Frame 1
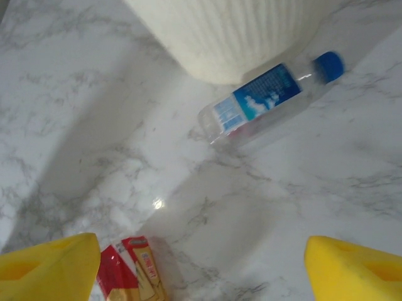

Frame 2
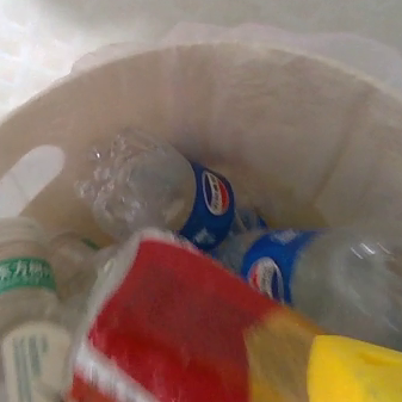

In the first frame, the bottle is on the right.
